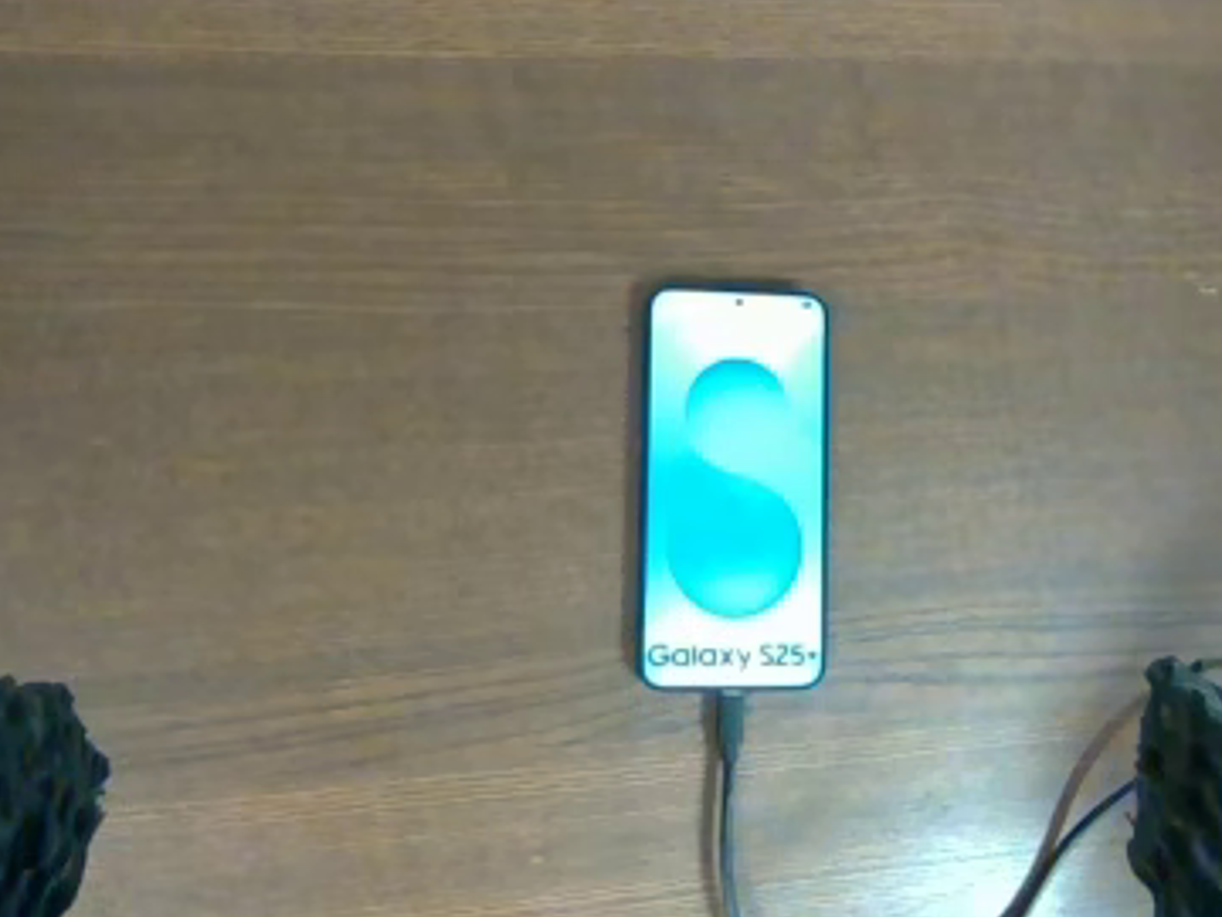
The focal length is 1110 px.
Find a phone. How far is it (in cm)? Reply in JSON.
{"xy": [731, 337], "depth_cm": 44.8}
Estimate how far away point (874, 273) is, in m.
0.47
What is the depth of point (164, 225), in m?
0.42
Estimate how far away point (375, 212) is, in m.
0.44
